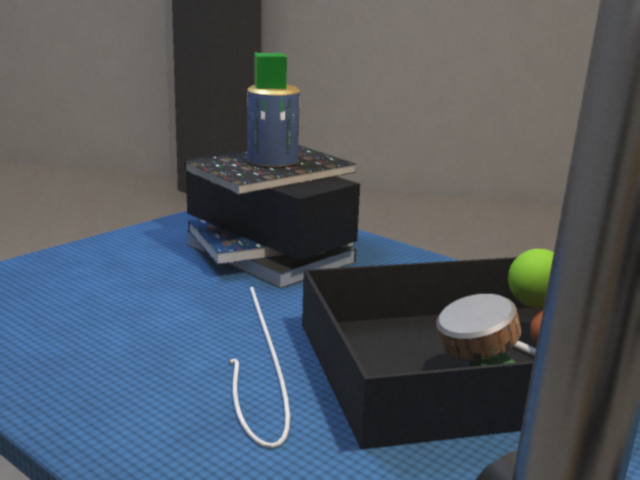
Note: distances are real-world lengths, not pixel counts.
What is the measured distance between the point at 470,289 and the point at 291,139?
329 millimetres

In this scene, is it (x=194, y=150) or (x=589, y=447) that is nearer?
(x=589, y=447)

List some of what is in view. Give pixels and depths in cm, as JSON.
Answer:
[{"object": "book", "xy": [260, 178], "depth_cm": 105.2}, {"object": "box", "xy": [281, 212], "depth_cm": 105.2}]

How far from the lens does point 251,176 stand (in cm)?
105.9

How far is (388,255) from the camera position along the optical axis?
1.19 m

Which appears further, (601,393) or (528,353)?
(528,353)

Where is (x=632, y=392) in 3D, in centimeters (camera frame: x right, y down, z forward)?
(15.0, 7.3, 37.0)

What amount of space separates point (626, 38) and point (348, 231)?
0.79 meters

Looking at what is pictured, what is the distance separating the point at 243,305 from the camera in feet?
3.29

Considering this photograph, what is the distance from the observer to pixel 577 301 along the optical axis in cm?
36.1

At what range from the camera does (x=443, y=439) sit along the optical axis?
2.418 ft

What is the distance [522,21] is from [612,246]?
350.0 cm

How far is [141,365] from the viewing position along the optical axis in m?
0.85

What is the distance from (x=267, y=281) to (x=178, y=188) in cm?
285.3

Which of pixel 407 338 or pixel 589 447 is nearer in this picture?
pixel 589 447

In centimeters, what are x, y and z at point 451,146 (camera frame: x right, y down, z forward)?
(65.5, -46.5, 384.2)

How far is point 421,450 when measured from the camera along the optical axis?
721mm

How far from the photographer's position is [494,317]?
79.8 centimetres
